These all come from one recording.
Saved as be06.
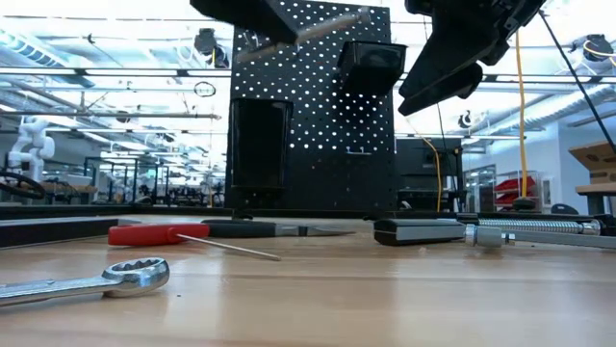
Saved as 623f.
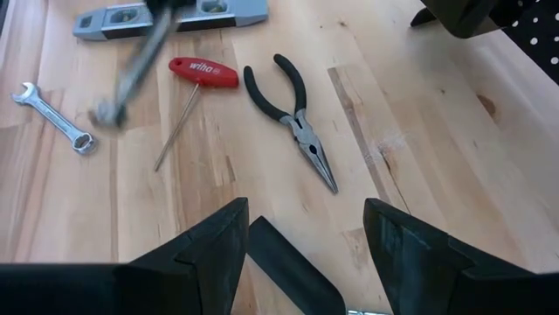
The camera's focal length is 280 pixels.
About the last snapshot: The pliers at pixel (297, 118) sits 10.4 in from the camera.
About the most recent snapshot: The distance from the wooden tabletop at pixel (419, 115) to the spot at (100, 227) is 12.1 in.
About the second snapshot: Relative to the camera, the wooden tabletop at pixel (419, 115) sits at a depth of 10.7 in.
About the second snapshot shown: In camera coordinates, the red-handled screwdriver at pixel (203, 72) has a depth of 11.3 in.
